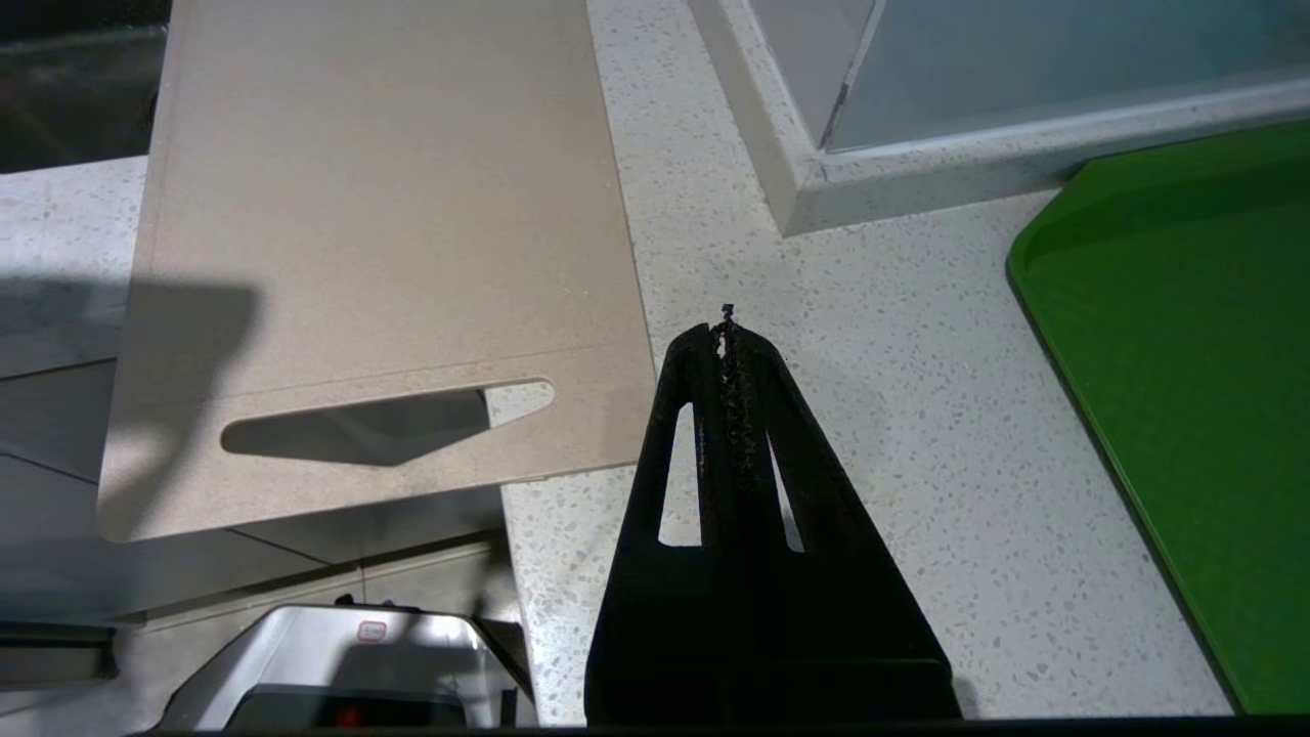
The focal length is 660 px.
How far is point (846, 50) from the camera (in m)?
0.270
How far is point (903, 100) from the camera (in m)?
0.296
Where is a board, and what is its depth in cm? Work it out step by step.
Pixel: (378, 225)
Edges: (133, 270), (636, 270)
Size in pixels = 636 − 133 = 503 px
Actual size ≈ 25.1 cm
Depth = focal length × actual size / size in pixels = 660 × 25.1 / 503 = 32.9 cm
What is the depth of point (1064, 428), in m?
0.306
